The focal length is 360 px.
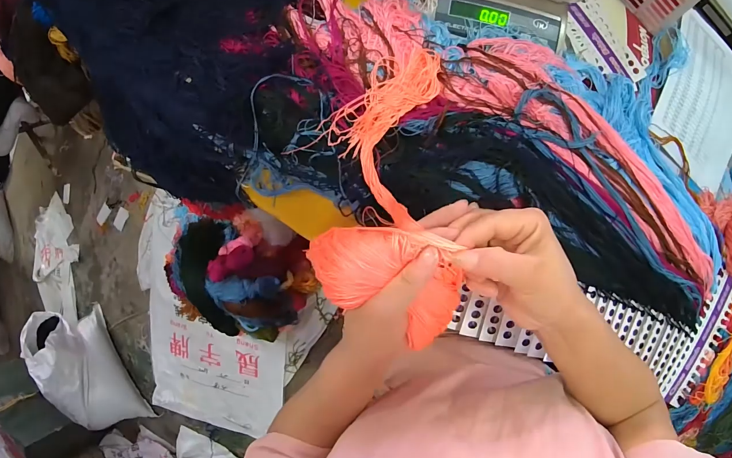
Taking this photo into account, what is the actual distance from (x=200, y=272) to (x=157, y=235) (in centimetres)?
38.3

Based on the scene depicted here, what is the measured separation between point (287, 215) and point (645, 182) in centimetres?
46.3

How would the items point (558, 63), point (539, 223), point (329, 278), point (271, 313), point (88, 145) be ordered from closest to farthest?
point (539, 223), point (329, 278), point (558, 63), point (271, 313), point (88, 145)

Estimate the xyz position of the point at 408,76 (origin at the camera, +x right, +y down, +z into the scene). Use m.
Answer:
(0.047, -0.169, 0.366)

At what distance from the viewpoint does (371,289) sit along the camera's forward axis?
8.74 inches

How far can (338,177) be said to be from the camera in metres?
0.42

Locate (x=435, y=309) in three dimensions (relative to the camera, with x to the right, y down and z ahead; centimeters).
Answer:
(4.7, 5.6, 23.9)

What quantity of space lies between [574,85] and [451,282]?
0.32 meters

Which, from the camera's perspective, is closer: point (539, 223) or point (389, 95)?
point (539, 223)

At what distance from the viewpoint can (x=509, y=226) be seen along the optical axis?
0.692 ft

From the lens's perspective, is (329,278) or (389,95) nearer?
(329,278)

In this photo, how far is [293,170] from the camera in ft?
1.38

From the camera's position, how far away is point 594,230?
0.34 metres

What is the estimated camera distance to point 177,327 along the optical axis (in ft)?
3.55

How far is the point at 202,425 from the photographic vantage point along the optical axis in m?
1.07

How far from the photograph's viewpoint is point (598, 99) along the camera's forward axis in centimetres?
36.4

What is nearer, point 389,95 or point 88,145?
point 389,95

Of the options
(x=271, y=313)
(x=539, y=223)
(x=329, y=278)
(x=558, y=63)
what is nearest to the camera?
(x=539, y=223)

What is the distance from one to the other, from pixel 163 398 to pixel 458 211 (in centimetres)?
131.8

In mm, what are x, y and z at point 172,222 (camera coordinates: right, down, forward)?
(-655, -7, 1074)

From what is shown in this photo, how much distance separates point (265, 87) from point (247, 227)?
701 millimetres

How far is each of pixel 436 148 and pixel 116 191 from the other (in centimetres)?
127.3

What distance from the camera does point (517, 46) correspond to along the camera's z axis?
360 millimetres
